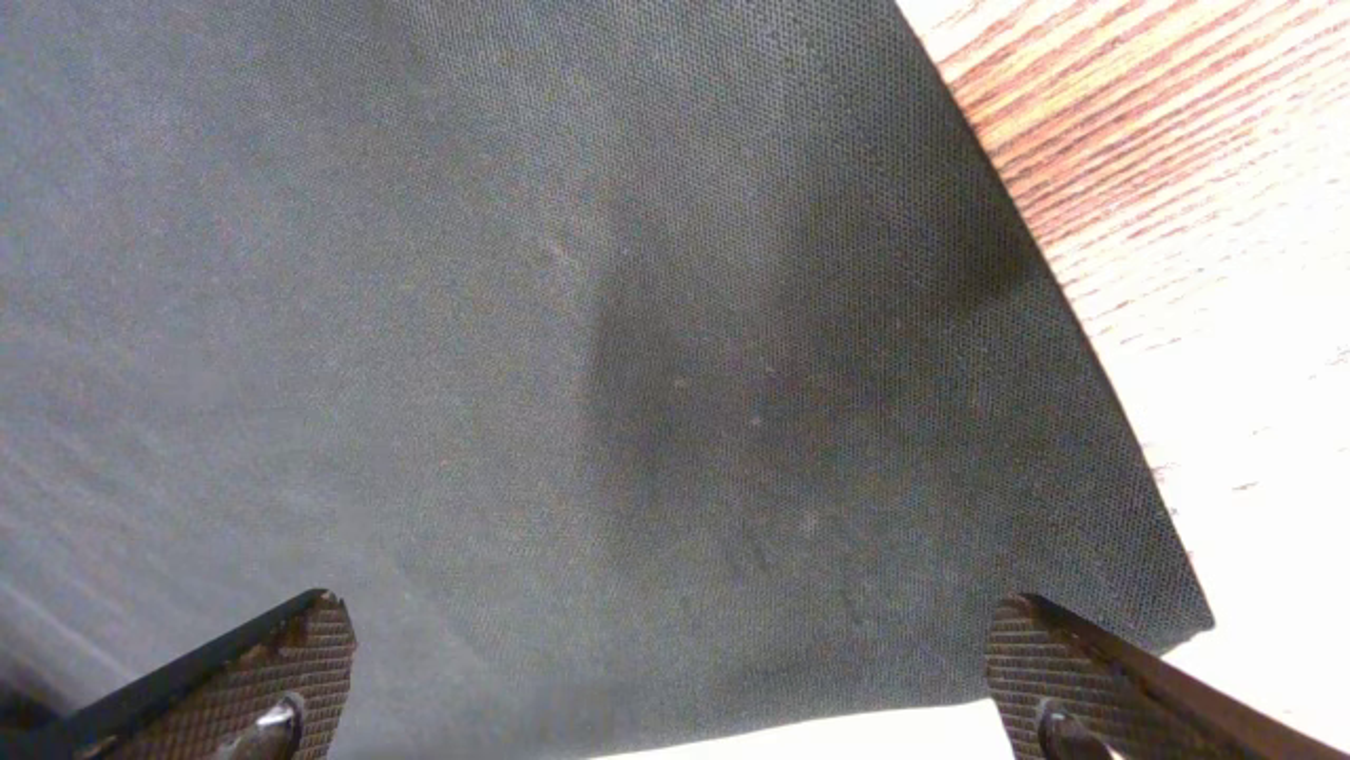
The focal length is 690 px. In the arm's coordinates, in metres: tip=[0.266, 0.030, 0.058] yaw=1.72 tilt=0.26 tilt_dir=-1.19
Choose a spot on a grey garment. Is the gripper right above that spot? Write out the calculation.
Grey garment: pixel (541, 334)
Where the gripper would land: (745, 397)
Gap right in the picture ≈ -0.049 m
Gap up in the picture ≈ 0.009 m
Picture right, in the arm's axes = (cos(yaw), sin(yaw)) = (cos(1.72), sin(1.72)) = (-0.149, 0.989)
Picture up, in the arm's axes = (-sin(yaw), cos(yaw)) = (-0.989, -0.149)
Move = gap right * picture right + gap up * picture up = -0.049 * (-0.149, 0.989) + 0.009 * (-0.989, -0.149) = (-0.002, -0.050) m
Target = tip + move = (0.266, 0.030) + (-0.002, -0.050) = (0.264, -0.020) m
Distance to move = sqrt((-0.002)^2 + (-0.050)^2) = 0.050 m
Lined up (within 0.02 m)? 0.050 >= 0.02, so no
